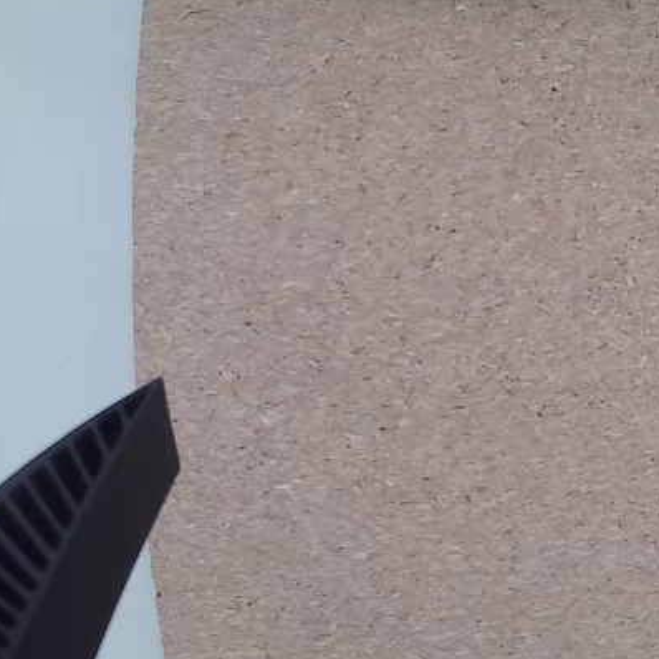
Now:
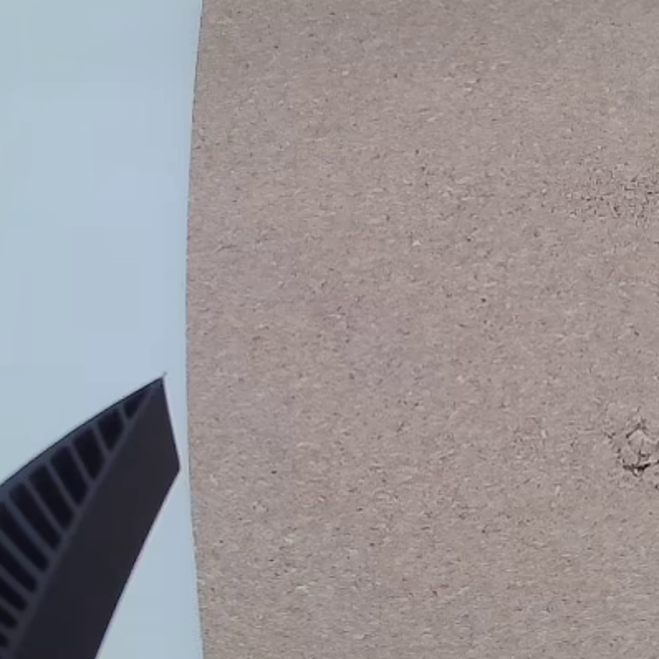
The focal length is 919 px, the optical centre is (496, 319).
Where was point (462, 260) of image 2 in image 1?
[526, 34]
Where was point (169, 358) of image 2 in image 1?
[113, 165]
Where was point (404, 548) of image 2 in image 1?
[428, 436]
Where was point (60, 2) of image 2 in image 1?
out of view
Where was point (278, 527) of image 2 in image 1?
[253, 401]
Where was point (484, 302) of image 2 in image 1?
[554, 92]
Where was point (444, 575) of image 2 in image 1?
[482, 474]
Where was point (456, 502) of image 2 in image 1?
[503, 372]
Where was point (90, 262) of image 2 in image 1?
[19, 43]
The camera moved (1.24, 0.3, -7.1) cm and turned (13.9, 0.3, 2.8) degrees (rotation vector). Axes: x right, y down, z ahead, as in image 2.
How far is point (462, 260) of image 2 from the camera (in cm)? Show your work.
Same point in image 1: (526, 34)
Lens distortion: too large to triangulate
Depth ≈ 24.8 cm
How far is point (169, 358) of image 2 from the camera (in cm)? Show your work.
Same point in image 1: (113, 165)
Lens distortion: too large to triangulate
Depth ≈ 24.0 cm
